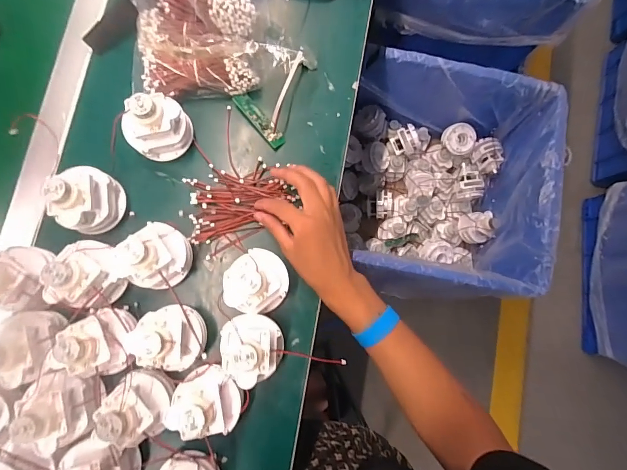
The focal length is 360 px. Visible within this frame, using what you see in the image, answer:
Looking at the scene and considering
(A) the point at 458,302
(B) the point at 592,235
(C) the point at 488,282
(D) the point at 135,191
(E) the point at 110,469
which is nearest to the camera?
(E) the point at 110,469

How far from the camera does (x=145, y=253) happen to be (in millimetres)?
358

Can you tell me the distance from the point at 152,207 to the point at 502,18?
82.4 centimetres

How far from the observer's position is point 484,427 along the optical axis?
35.3 centimetres

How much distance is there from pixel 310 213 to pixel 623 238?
1.18 metres

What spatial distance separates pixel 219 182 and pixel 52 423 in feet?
0.97

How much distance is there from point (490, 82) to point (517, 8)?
0.21 m

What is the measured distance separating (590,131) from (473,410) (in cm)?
147.2

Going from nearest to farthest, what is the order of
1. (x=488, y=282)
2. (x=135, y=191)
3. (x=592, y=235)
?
(x=135, y=191)
(x=488, y=282)
(x=592, y=235)

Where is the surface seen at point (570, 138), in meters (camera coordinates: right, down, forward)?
(1.015, -0.382, 1.428)

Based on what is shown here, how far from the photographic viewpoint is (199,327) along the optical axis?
15.59 inches

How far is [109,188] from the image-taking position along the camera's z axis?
0.41 meters

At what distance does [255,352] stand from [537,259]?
1.830ft

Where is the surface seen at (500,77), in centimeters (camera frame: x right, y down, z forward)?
(35.6, -29.9, 68.8)

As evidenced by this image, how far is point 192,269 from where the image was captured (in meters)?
0.43

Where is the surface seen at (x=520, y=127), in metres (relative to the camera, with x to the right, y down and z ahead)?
(0.451, -0.234, 0.789)

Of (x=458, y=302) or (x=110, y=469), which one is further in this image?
(x=458, y=302)

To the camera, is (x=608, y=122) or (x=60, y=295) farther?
(x=608, y=122)

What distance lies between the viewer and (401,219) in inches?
34.15

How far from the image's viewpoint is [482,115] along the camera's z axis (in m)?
0.77

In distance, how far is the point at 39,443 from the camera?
1.127 ft

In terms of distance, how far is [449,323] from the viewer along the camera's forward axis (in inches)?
44.36

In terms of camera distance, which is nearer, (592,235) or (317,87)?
(317,87)
